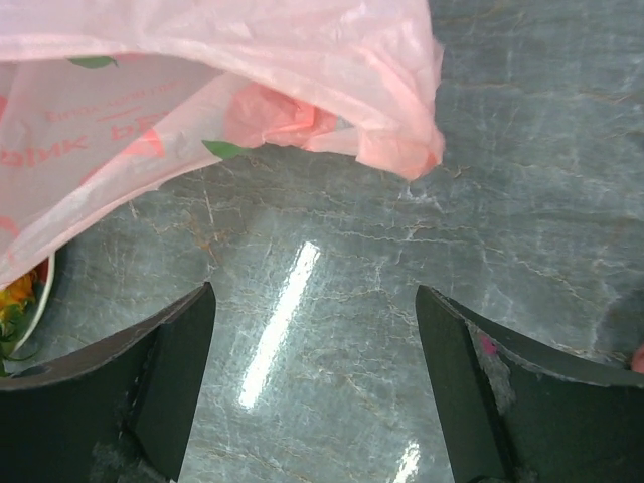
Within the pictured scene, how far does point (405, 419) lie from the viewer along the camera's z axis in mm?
286

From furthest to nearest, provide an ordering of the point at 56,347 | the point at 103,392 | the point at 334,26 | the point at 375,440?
1. the point at 56,347
2. the point at 375,440
3. the point at 334,26
4. the point at 103,392

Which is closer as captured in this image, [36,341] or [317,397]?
[317,397]

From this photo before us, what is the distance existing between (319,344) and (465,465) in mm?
211

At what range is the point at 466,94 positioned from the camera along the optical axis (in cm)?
29.0

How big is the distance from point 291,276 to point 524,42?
245mm

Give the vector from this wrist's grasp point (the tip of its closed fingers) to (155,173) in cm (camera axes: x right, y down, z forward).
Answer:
(-8.6, -5.7, 5.9)

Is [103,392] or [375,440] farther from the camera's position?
[375,440]

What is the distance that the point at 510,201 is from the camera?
27.7 centimetres

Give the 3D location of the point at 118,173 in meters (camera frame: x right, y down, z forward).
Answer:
(-0.104, -0.035, 0.201)

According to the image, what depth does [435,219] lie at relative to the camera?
0.952ft

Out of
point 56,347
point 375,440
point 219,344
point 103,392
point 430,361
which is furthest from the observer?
point 56,347

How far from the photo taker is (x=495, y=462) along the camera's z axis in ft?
0.277

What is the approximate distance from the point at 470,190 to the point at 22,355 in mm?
450

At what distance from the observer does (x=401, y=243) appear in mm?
296

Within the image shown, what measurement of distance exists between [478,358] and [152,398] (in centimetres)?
7.9

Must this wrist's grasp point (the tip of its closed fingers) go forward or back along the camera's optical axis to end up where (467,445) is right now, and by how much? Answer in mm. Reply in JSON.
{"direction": "back", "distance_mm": 49}

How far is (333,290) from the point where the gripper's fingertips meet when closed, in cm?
16.0

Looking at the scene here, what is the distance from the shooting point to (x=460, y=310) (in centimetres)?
11.7

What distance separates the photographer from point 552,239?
0.267 m

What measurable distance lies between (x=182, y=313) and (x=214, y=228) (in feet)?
0.767

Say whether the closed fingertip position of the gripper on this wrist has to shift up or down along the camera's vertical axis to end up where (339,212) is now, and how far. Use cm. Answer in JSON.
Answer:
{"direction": "up", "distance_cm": 4.4}

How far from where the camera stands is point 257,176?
1.094 ft

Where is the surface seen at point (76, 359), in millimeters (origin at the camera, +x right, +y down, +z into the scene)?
(-52, 25, 83)

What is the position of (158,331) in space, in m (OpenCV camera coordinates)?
(-0.042, 0.023, 0.101)

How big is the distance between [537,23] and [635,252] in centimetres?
17.3

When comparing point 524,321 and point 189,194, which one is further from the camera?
point 189,194
